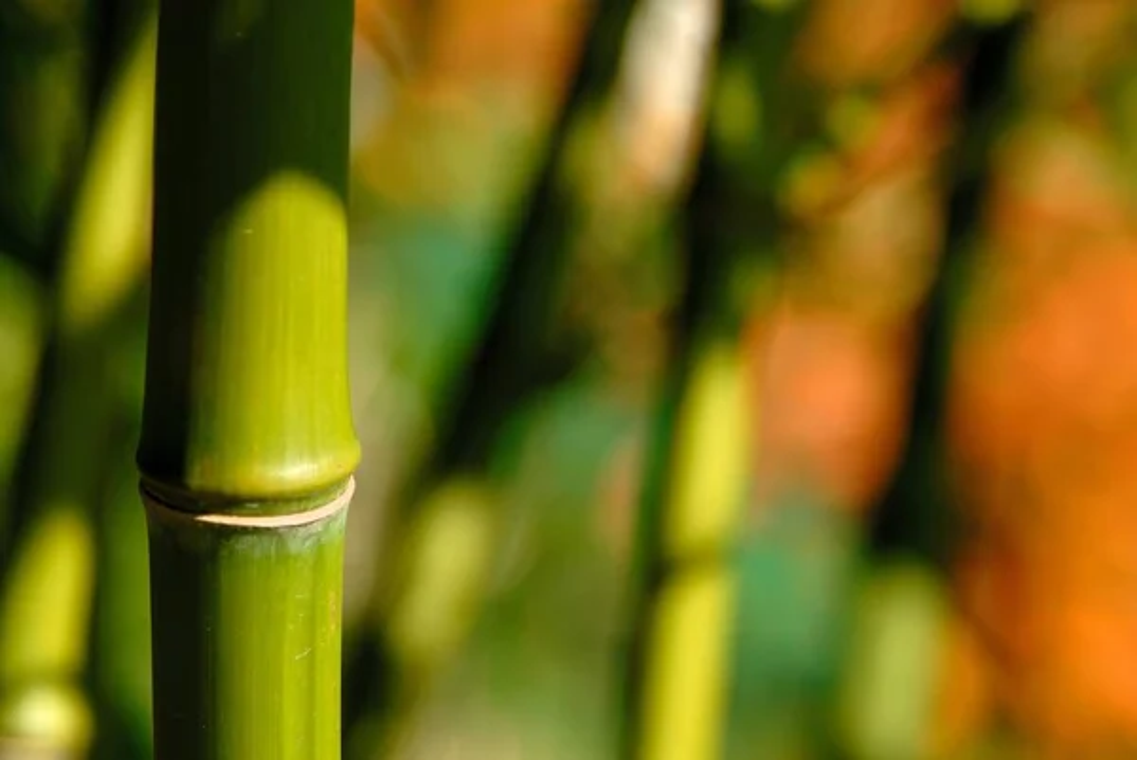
Q1. What is the maximum extent of the bamboo ring joint @ column 252, row 520? (in m) Number only.
A1. 0.040

Q2. In this picture, how far from the camera is the bamboo ring joint @ column 252, row 520? (in m) Number only.
A2. 0.397

